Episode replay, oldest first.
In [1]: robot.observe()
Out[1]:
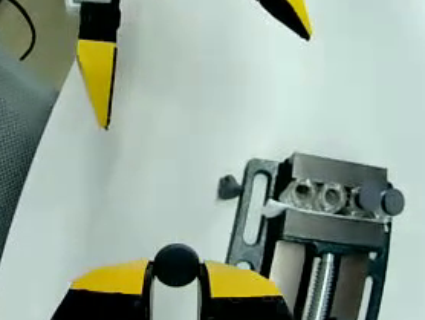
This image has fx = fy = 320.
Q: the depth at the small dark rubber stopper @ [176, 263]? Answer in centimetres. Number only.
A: 12.6
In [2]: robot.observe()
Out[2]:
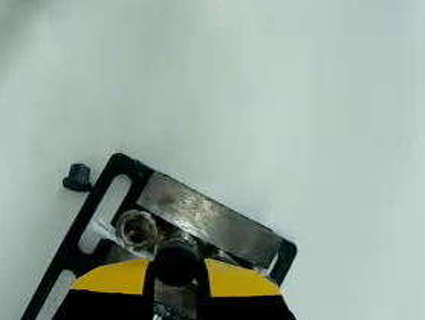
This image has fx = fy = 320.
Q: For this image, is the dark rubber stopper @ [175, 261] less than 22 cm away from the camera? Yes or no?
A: Yes
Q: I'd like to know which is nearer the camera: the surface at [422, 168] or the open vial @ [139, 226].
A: open vial @ [139, 226]
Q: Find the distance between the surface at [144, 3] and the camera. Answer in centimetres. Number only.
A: 21.7
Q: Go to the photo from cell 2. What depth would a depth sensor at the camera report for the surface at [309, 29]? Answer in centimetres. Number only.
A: 23.9
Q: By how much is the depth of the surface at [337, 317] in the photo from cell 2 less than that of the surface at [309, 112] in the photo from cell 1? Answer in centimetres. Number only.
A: 7.4
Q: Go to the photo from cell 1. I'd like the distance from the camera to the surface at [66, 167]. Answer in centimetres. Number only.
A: 26.1
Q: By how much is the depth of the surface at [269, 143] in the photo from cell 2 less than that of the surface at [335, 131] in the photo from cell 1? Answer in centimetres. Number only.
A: 6.2
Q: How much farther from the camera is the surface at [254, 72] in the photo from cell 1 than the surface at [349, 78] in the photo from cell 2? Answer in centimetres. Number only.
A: 5.7
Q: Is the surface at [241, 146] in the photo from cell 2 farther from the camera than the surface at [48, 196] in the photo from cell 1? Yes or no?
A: No
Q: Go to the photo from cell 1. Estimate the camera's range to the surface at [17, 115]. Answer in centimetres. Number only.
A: 27.4
